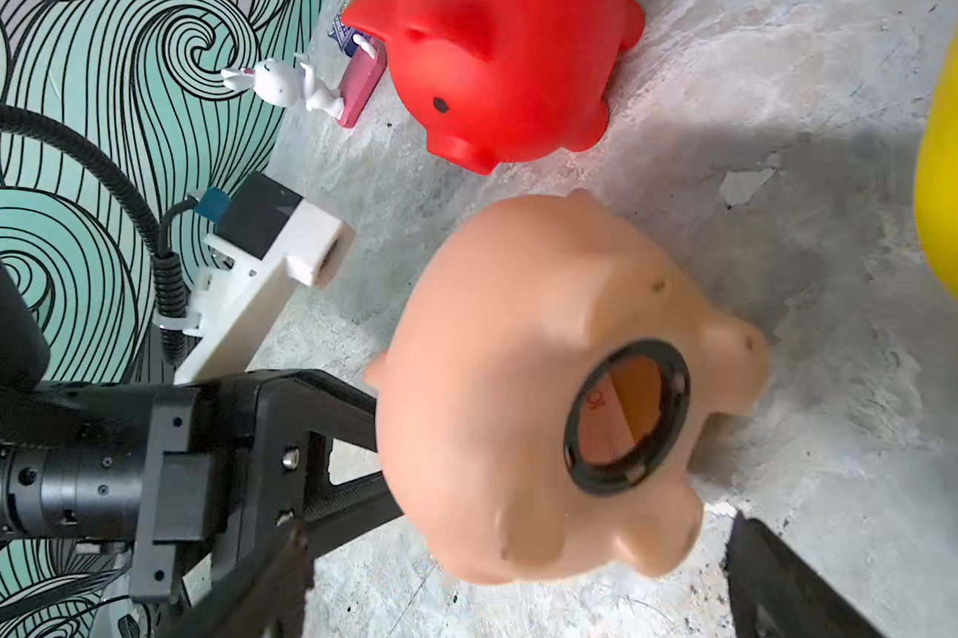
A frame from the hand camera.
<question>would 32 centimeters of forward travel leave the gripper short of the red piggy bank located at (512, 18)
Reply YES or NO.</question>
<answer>NO.</answer>
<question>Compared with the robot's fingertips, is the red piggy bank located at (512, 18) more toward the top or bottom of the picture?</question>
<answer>Top.</answer>
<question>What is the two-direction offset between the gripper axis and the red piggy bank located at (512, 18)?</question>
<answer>0.1 centimeters right, then 8.0 centimeters up.</answer>
